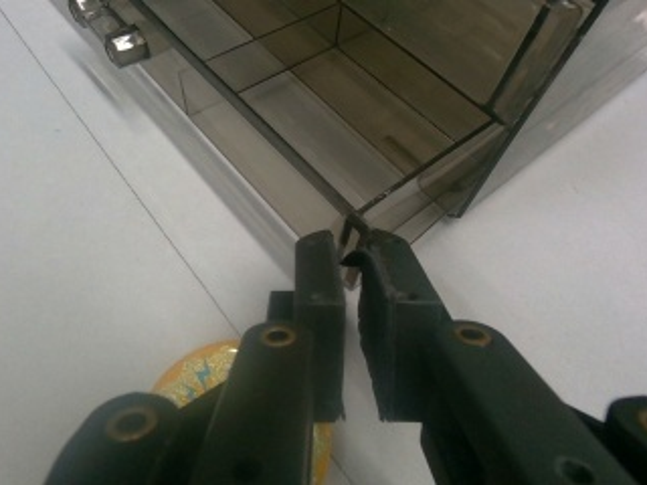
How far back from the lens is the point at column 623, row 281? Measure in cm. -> Approximately 13.4 cm.
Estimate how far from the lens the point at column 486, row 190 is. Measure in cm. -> Estimated at 12.5 cm.
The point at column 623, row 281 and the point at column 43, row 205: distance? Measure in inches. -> Just about 6.9 in.
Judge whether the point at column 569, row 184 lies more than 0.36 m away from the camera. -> No.
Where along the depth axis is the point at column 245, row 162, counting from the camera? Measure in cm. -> The camera is 13.2 cm from the point at column 245, row 162.
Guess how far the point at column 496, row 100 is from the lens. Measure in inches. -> Roughly 4.1 in.
